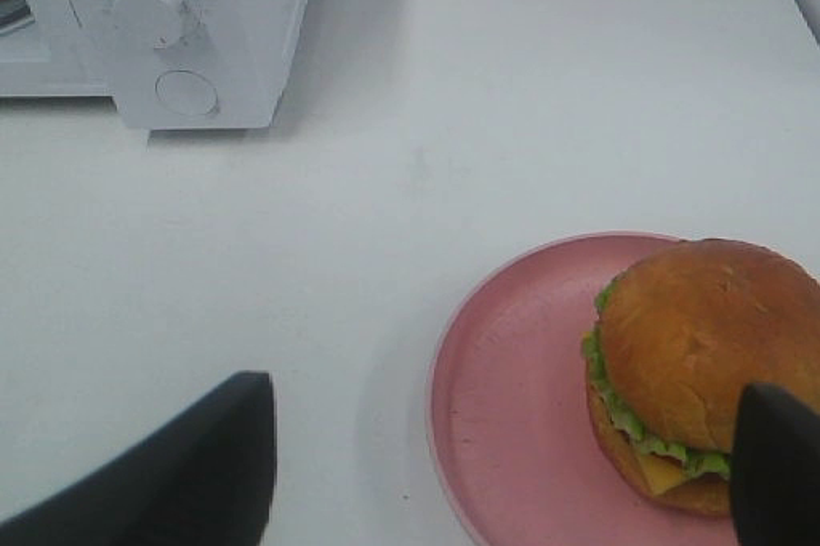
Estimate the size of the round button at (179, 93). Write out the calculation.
Real size ≈ 3.7 cm
Endpoints: (156, 93), (217, 93)
Size in the image = 217 - 156 = 61 px
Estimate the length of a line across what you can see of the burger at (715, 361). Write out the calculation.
Real size ≈ 11.8 cm
Endpoints: (602, 449), (816, 283)
Size in the image = √((816 - 602)² + (449 - 283)²) = 271 px
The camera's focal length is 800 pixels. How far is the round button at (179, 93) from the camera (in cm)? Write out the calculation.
Depth = focal length · real size / size in the image = 800 · 3.7 / 61 = 48.5 cm
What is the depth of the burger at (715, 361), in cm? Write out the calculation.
Depth = focal length · real size / size in the image = 800 · 11.8 / 271 = 34.8 cm
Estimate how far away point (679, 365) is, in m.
0.313
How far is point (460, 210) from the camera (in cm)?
49.4
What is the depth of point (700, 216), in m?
0.492
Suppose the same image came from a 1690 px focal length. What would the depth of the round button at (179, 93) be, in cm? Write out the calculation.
Depth = focal length · real size / size in the image = 1690 · 3.7 / 61 = 102.5 cm
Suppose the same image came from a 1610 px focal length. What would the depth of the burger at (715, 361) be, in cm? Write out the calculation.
Depth = focal length · real size / size in the image = 1610 · 11.8 / 271 = 70.1 cm
